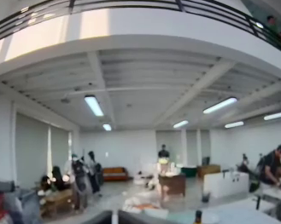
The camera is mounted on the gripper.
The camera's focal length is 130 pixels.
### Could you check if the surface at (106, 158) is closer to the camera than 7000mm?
Yes.

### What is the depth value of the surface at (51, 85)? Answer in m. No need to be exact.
2.30

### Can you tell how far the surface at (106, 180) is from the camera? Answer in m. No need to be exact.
4.95

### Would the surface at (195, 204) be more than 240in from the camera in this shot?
No.

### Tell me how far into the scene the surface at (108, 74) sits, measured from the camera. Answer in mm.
2367

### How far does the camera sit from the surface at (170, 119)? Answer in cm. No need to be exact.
558

